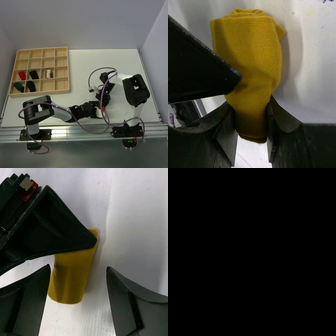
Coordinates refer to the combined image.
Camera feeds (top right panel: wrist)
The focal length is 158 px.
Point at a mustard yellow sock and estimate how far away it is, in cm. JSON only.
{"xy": [250, 60], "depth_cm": 9.5}
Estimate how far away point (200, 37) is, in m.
0.167
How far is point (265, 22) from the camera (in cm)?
8.9
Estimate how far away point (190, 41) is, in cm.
7.0
